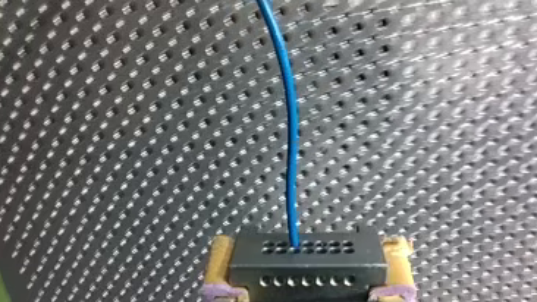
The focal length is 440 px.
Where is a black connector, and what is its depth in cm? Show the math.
Location: (307, 263)
Edge pixels: (228, 264), (385, 264)
Span in pixels = 385 - 228 = 157 px
True span ≈ 4.0 cm
Depth = focal length · true span / span in pixels = 440 · 4.0 / 157 = 11.2 cm
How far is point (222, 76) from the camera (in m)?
0.377
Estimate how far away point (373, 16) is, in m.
0.352
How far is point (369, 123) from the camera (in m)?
0.389
